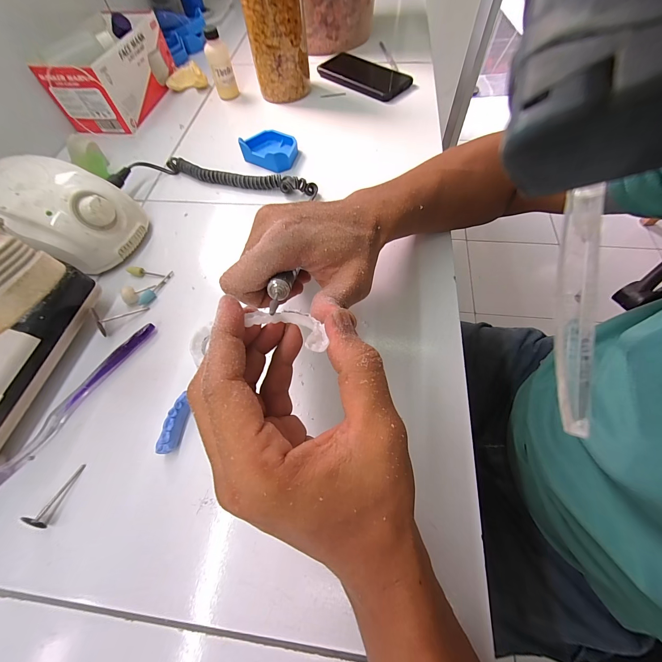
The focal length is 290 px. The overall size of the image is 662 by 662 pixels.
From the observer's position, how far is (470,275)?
120.1cm

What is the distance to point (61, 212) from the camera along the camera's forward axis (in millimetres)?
285

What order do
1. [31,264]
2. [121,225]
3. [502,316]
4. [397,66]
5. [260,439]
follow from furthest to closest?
[502,316]
[397,66]
[121,225]
[31,264]
[260,439]

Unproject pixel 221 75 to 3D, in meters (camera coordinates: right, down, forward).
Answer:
(-0.181, -0.421, 0.473)

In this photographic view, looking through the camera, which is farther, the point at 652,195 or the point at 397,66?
the point at 397,66

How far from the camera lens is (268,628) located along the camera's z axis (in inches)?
7.40

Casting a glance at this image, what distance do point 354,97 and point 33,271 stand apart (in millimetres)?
528

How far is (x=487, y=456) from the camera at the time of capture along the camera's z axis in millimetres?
430

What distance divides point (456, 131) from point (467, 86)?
0.209 meters

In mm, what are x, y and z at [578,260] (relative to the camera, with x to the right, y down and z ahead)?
(957, -273, 1109)

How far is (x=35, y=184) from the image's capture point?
28.6 centimetres

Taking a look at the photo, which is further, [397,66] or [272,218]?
[397,66]

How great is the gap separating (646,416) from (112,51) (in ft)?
2.573

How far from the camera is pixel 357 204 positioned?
0.758ft

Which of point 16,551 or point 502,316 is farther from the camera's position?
point 502,316

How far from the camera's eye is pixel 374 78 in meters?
0.535

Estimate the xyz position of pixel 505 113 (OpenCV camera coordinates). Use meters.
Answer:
(1.301, -1.622, 2.138)

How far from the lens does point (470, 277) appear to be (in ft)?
3.957

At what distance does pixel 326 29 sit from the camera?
53.3 centimetres

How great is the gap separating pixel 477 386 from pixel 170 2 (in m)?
1.003

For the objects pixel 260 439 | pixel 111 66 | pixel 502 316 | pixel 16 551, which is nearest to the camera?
pixel 260 439

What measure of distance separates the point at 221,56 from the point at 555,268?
128.8cm

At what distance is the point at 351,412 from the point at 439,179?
0.794 feet
